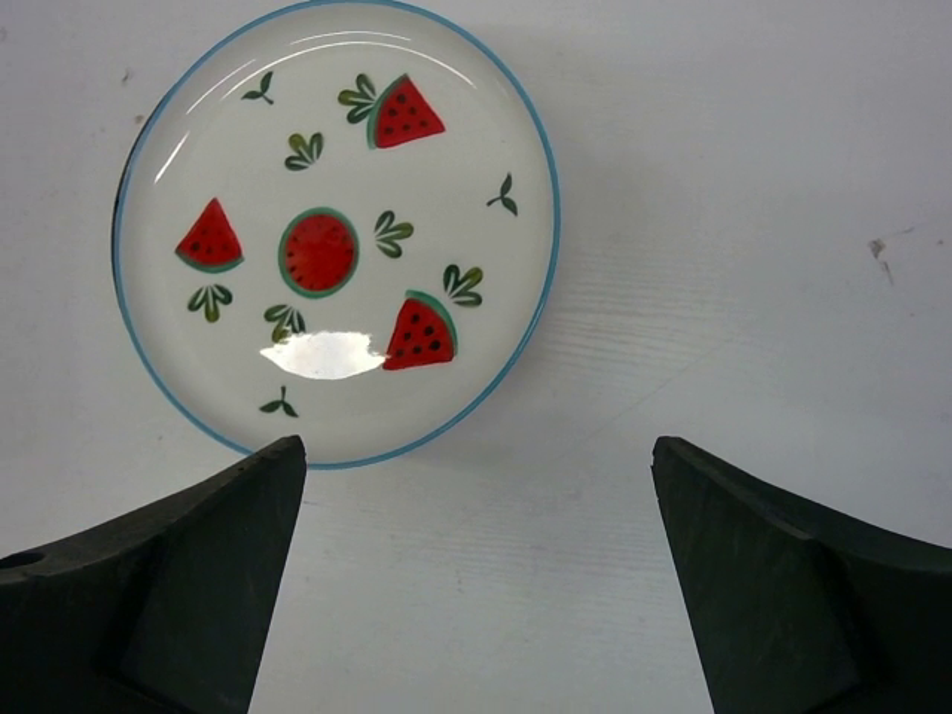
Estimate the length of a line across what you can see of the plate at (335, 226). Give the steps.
Physical span ≈ 20.6 cm
Edges: (171, 400), (505, 65)
Span in the image = sqrt((505 - 171)^2 + (400 - 65)^2) = 473 px
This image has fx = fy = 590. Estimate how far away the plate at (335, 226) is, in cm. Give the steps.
Depth = focal length * physical span / span in the image = 590 * 20.6 / 473 = 25.7 cm
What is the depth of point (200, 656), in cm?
9.5
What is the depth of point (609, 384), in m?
0.318
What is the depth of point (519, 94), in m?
0.242
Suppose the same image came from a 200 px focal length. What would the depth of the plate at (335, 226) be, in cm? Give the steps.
Depth = focal length * physical span / span in the image = 200 * 20.6 / 473 = 8.7 cm
